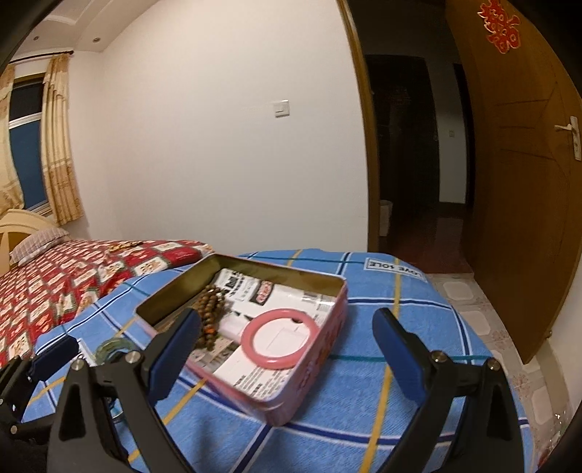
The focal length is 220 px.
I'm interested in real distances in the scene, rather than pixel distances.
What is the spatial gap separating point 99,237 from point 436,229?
344.0 centimetres

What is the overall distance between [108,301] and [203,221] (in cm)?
131.8

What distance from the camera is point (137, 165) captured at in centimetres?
150.0

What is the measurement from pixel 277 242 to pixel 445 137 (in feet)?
7.84

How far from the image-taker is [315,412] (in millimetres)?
134

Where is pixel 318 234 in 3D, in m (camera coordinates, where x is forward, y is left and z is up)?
(1.320, -0.204, 0.084)

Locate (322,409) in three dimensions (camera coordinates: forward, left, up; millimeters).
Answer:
(134, -29, -122)

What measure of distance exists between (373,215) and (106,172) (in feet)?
8.02

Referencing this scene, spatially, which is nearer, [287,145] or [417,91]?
[287,145]

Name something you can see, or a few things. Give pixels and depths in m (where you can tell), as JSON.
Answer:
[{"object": "open wooden door", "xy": [527, 182]}, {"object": "blue cloth", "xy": [403, 310], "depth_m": 0.204}, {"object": "pink tin box", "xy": [309, 382], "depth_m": 0.152}, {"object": "pink bangle", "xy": [279, 337]}, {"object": "red patterned cover", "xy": [66, 277]}, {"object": "brown bead string", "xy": [211, 313]}]

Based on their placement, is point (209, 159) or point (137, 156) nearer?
point (209, 159)

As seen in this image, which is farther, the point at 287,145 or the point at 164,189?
the point at 164,189

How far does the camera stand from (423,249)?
1551mm

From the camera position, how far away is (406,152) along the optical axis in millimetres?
2136

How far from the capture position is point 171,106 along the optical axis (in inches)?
47.16

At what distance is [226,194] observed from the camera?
1379mm

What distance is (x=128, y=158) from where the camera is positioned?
1.50m

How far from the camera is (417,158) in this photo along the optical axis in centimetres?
212.6
